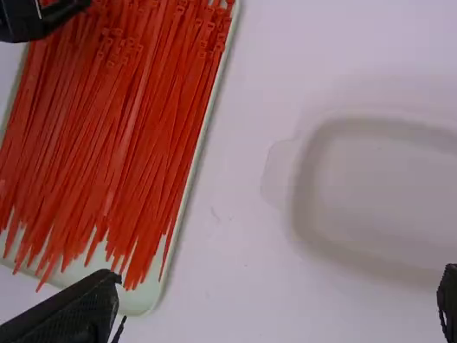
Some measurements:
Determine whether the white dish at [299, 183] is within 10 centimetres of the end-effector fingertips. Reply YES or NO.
NO
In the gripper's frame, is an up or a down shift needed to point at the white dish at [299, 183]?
down
